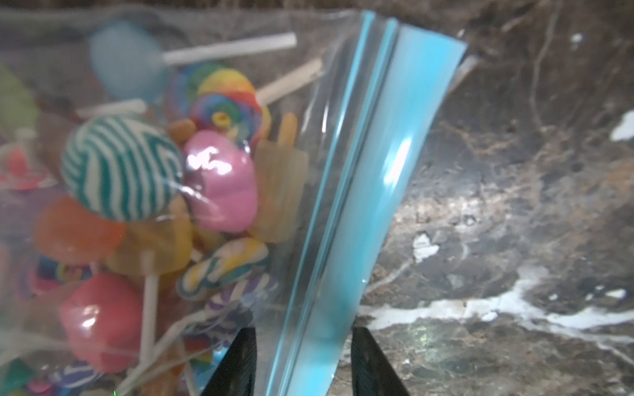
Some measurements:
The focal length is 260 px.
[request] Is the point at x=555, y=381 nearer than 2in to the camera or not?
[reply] no
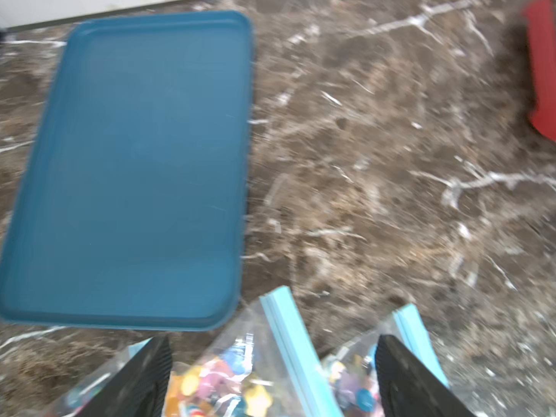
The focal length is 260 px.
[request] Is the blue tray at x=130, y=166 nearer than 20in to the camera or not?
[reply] yes
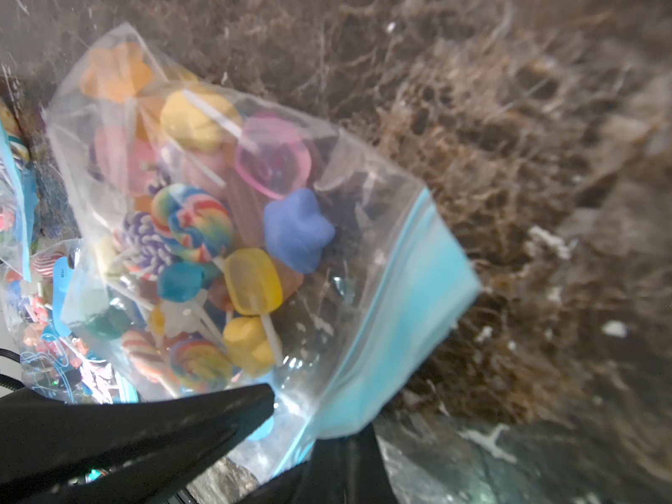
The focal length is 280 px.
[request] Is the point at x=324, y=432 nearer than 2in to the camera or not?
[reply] no
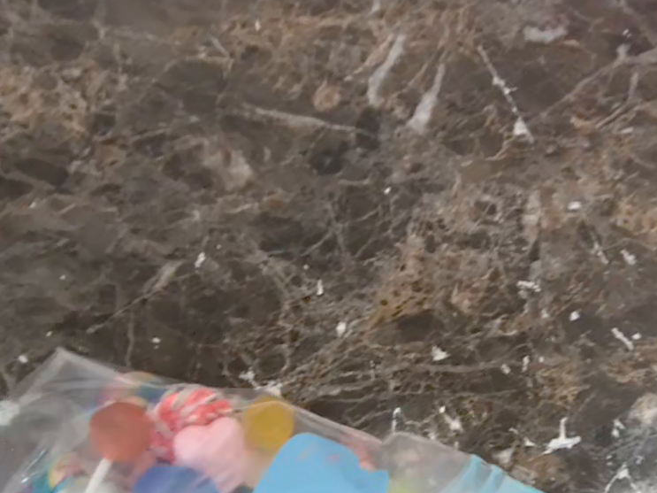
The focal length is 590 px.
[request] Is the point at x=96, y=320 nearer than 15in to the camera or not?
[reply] yes
